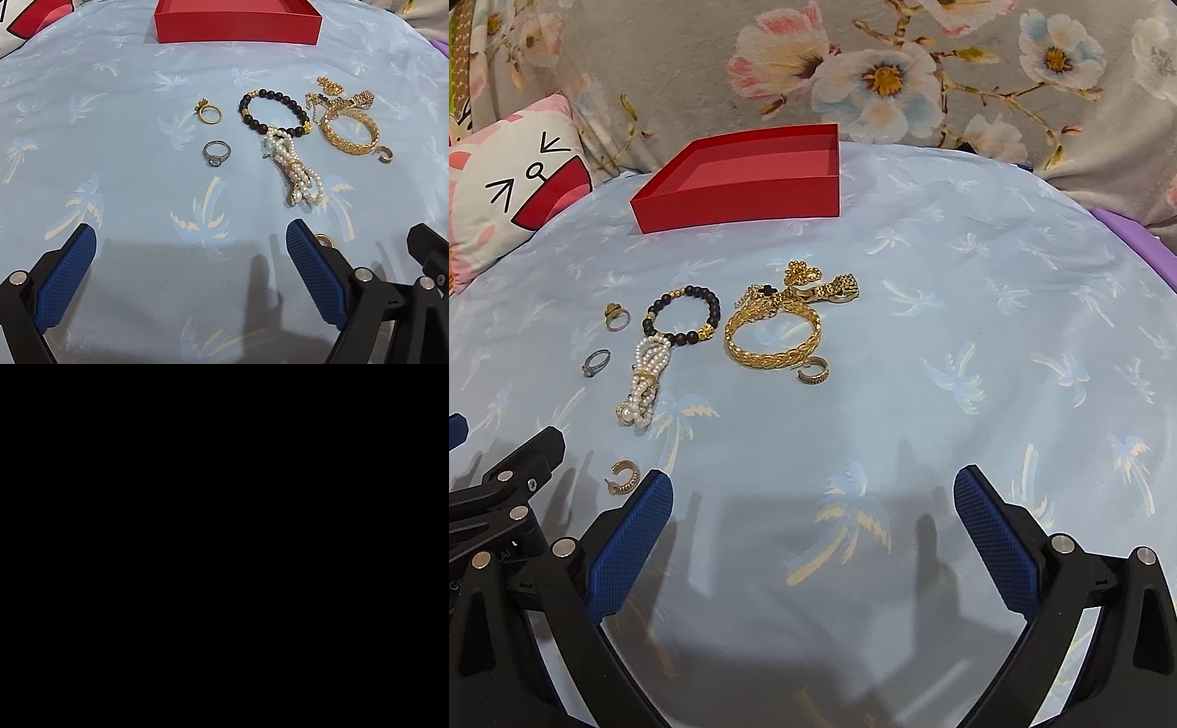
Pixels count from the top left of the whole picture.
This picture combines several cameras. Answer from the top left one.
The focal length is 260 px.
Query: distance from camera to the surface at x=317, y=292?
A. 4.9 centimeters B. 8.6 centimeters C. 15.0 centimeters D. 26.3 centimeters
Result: B
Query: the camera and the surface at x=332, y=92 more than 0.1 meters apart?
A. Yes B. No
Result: A
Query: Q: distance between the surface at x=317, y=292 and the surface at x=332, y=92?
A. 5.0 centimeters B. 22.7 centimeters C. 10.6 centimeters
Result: B
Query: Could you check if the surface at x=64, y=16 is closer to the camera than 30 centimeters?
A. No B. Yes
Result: A
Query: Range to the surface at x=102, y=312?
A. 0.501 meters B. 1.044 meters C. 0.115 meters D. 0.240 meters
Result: C
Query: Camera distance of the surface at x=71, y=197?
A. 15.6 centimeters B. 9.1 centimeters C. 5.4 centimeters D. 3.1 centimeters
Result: A
